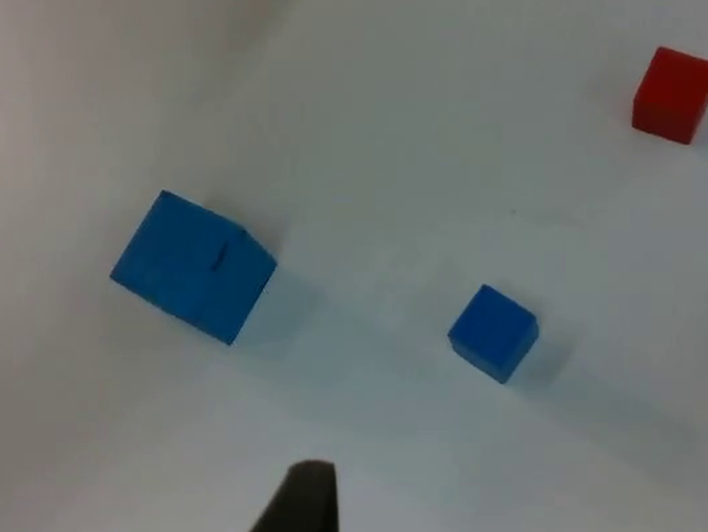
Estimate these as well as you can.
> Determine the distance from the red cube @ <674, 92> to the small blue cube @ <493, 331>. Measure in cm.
Around 14.1cm
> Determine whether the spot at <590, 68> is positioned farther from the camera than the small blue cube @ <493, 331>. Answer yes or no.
Yes
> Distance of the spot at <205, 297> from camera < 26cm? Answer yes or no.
No
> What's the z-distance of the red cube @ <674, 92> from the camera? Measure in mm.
Around 376mm
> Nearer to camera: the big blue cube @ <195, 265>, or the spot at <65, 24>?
The big blue cube @ <195, 265>
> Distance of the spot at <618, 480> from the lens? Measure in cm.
Around 34.6cm
